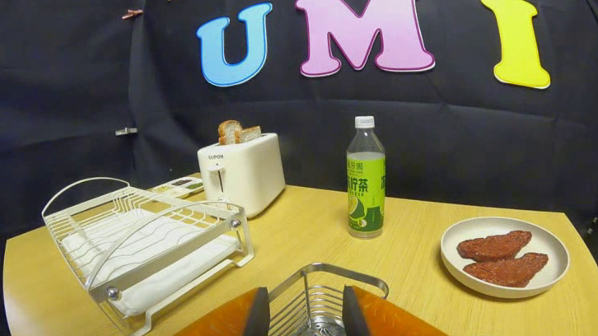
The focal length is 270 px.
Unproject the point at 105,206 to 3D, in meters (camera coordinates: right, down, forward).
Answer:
(-0.552, 0.114, 0.613)

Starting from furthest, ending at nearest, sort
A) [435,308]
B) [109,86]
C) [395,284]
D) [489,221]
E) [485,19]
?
[109,86]
[485,19]
[489,221]
[395,284]
[435,308]

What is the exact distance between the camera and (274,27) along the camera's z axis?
716mm

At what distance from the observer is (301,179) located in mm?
813

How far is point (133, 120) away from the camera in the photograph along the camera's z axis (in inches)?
43.18

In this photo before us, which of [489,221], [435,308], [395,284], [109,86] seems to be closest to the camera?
[435,308]

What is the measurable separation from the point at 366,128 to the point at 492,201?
464mm

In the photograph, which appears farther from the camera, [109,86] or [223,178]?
[109,86]

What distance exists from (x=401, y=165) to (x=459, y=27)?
455 mm

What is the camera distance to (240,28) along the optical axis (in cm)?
76.7

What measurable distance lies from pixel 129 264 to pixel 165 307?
137 millimetres

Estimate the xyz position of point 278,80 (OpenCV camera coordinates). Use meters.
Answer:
(-0.061, -0.298, 0.758)

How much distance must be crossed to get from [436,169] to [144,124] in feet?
3.892

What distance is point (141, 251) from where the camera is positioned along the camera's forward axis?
39.6cm

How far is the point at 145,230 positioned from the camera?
1.569 ft

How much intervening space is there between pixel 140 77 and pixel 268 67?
28.36 inches

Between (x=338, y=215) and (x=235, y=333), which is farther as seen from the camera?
(x=338, y=215)

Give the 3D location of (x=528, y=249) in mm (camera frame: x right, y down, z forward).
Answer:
(351, 138, 281)

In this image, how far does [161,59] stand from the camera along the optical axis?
976mm

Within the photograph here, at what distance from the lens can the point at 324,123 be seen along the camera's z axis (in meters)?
0.731

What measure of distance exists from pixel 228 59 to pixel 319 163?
1.648 ft

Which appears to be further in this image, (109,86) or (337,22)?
(109,86)

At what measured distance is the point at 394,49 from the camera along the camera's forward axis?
23.25 inches
